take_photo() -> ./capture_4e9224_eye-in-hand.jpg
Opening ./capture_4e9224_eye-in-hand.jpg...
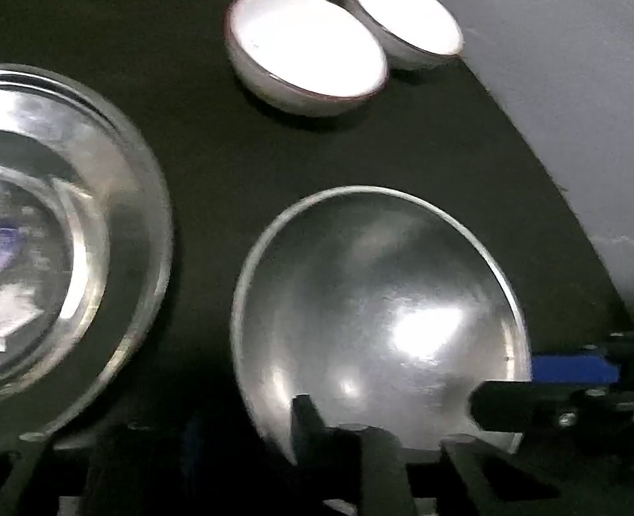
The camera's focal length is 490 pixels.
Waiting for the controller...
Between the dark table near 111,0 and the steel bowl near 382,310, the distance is 24 cm.
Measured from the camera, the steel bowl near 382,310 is 20 cm away.
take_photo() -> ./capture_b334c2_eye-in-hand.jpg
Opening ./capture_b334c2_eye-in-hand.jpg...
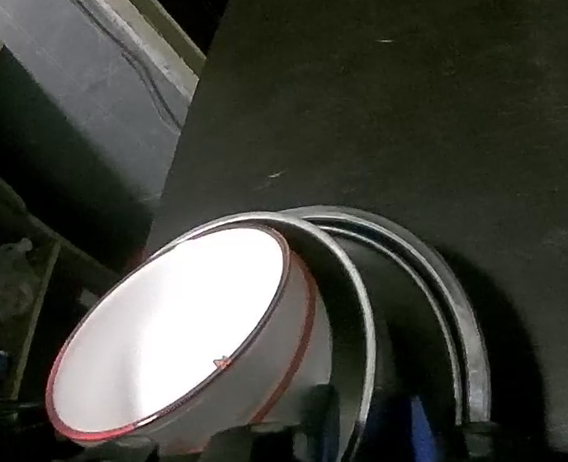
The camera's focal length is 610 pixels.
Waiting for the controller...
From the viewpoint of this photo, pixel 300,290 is 15 cm away.
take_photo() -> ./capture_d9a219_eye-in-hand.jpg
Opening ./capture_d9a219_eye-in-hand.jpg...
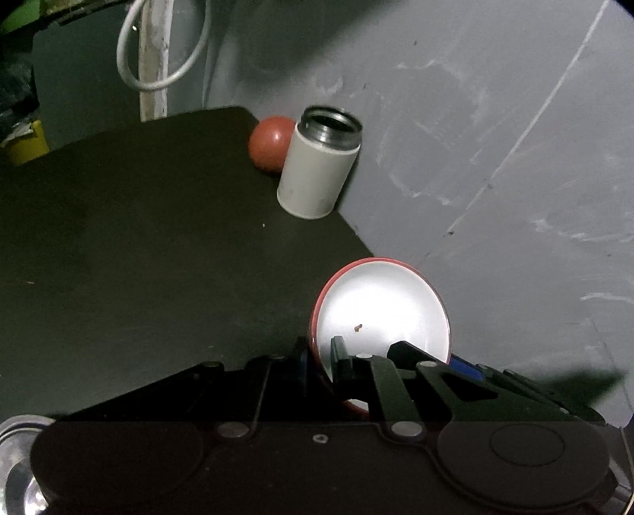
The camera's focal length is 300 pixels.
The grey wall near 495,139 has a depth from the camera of 17 cm.
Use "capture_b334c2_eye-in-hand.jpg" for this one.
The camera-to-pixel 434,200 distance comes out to 25 cm.
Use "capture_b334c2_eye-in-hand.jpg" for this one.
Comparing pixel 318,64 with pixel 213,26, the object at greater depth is pixel 213,26.
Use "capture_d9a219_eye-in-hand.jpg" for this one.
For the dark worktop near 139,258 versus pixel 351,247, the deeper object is pixel 351,247.
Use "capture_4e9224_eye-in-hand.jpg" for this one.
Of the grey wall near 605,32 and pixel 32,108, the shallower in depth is pixel 32,108.
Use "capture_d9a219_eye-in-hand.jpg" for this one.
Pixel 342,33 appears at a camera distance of 23 cm.
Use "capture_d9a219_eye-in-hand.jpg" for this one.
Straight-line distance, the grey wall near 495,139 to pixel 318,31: 23 cm.
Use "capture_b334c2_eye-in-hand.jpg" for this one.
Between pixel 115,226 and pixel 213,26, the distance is 52 cm.
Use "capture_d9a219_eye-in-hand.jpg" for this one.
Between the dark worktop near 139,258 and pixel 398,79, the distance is 27 cm.
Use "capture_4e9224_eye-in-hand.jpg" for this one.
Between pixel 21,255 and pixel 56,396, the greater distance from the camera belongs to pixel 21,255.
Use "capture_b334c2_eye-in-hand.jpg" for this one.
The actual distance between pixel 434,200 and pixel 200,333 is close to 12 cm.
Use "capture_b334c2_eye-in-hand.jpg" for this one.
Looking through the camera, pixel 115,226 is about 135 cm away.
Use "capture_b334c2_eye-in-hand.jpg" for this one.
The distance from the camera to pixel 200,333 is 18 cm.
